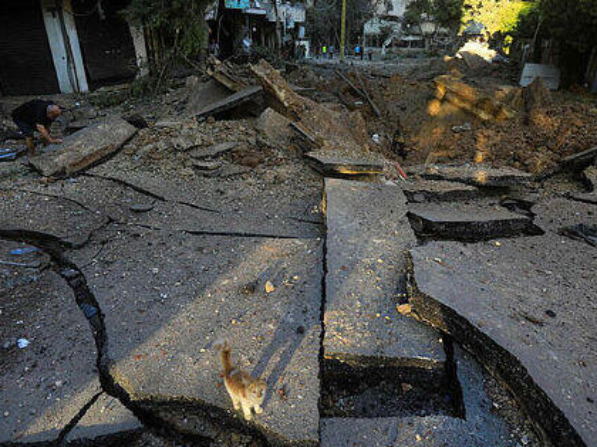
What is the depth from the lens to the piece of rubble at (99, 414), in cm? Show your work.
Opposite edges: (65, 439), (140, 422)
Physical size across the line of sight ≈ 32.9 cm
Size in the image = √((140 − 65)² + (439 − 422)²) = 77 px
Focal length ≈ 380 px
Distance = focal length × physical size / size in the image = 380 × 32.9 / 77 = 162.4 cm
